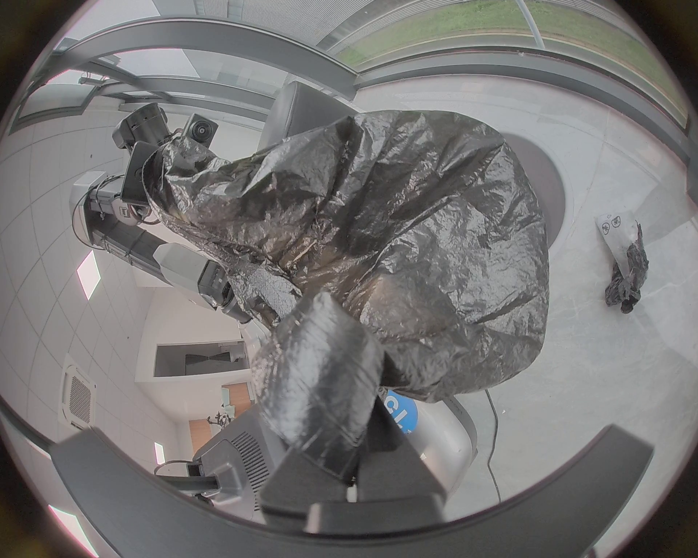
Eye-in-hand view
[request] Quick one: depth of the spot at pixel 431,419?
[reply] 255 millimeters
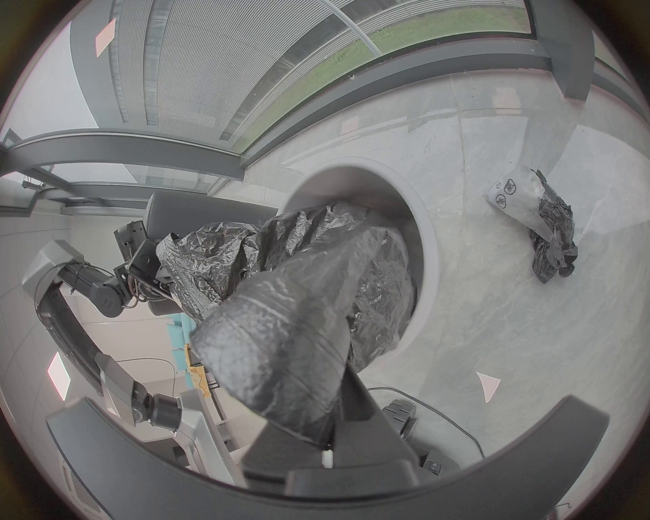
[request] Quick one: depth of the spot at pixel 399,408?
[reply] 278 millimeters
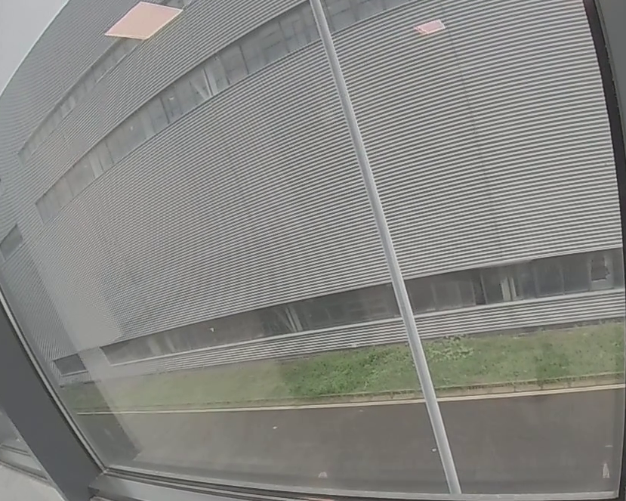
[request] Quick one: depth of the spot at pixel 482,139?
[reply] 376 millimeters
